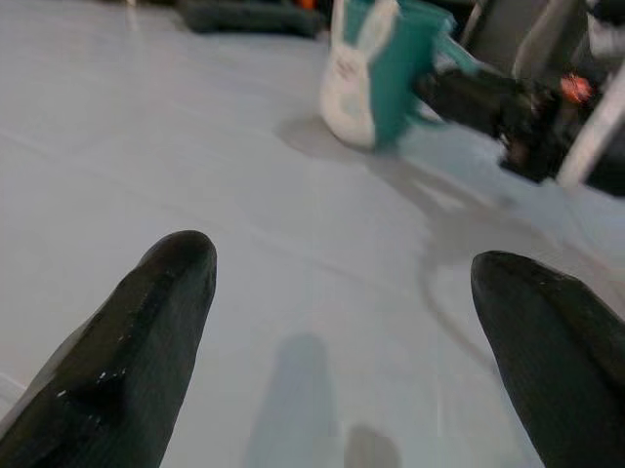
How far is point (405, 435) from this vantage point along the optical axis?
13.3 centimetres

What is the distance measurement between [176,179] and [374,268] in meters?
0.125

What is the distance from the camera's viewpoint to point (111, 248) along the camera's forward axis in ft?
0.577

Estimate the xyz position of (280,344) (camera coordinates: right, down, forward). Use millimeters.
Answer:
(-14, 43, 152)

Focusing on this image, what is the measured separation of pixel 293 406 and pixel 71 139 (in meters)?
0.216

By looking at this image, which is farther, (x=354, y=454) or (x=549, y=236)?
(x=549, y=236)

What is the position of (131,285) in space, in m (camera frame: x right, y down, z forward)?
(-0.033, 0.009, 0.071)

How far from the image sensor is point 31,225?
17.8 cm

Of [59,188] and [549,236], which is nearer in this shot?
[59,188]

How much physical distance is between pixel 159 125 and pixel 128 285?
23.9cm

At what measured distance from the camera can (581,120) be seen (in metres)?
0.197

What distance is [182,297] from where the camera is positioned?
0.076 m

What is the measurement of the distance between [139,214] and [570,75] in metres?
0.237

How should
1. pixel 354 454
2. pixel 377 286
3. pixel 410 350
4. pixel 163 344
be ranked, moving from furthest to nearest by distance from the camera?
pixel 377 286 > pixel 410 350 > pixel 354 454 > pixel 163 344

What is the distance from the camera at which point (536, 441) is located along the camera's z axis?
7.5 cm

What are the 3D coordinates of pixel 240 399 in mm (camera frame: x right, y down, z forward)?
(-25, 56, 131)

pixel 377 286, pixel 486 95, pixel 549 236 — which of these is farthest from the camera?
pixel 549 236

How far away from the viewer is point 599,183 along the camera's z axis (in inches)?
8.07

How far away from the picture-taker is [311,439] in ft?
0.413

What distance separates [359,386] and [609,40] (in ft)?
0.660

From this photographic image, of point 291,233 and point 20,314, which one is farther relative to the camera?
point 291,233

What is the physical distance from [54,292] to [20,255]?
0.028 metres

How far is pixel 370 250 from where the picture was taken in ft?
0.688
